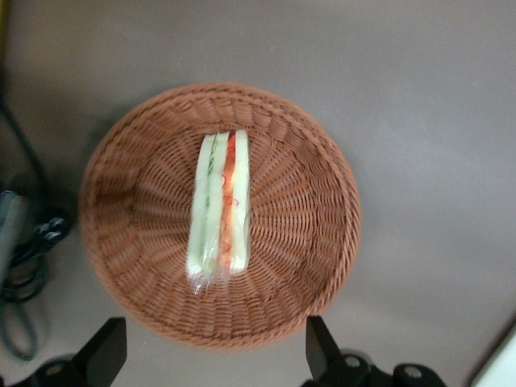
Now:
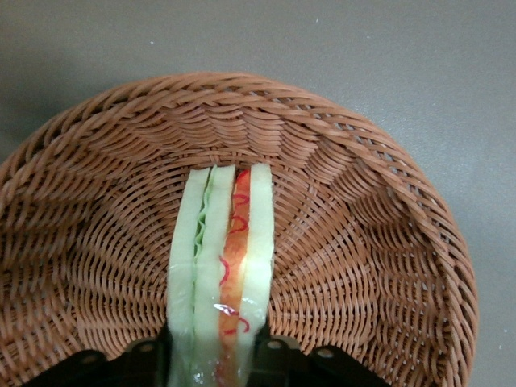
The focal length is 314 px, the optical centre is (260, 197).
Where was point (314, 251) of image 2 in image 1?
[276, 180]
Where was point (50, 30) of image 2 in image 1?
[121, 59]
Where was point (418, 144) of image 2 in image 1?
[334, 117]
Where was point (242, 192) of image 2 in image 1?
[232, 145]
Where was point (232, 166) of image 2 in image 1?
[227, 132]
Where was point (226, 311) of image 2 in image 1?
[225, 199]
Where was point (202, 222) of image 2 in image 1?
[212, 160]
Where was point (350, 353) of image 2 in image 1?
[301, 244]
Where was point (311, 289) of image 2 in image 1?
[275, 203]
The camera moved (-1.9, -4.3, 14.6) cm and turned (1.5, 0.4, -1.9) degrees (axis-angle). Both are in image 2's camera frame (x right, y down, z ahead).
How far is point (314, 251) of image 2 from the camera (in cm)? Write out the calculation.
Match in image 1: (276, 180)
Lens distortion: small
Corrected for the turn = (276, 180) rotated by (-1.5, -0.4, 1.9) degrees = (274, 189)
Parallax in y = 189 - 251 = -62 px
Pixels from centre = 189 - 197 = -8 px
Depth = (focal length * move down - pixels from centre * move ahead) / parallax = (314 * (-4.3) - (-8) * 14.6) / (-62) = (-1350.2 - (-116.8)) / (-62) = -1233.4 / (-62) = 19.9 cm
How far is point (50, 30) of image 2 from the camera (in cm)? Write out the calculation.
Match in image 1: (121, 59)
Lens distortion: small
Corrected for the turn = (121, 59) rotated by (-1.5, -0.4, 1.9) degrees = (124, 64)
Parallax in x = 124 - 50 = 74 px
Pixels from centre = 124 - 260 = -136 px
Depth = (focal length * move right - pixels from centre * move ahead) / parallax = (314 * (-1.9) - (-136) * 14.6) / 74 = (-596.6 - (-1985.6)) / 74 = 1389 / 74 = 18.8 cm
